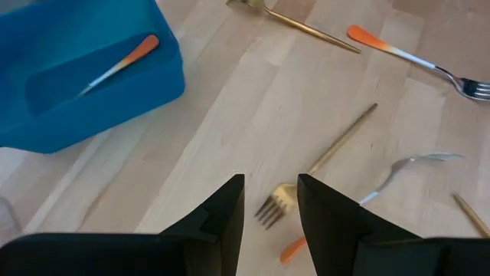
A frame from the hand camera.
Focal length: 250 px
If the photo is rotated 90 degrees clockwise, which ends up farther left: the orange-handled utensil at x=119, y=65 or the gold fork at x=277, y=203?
the gold fork
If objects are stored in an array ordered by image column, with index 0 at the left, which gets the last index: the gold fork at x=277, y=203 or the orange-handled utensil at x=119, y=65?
the gold fork
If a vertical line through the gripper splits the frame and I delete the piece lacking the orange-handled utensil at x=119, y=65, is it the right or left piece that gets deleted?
right
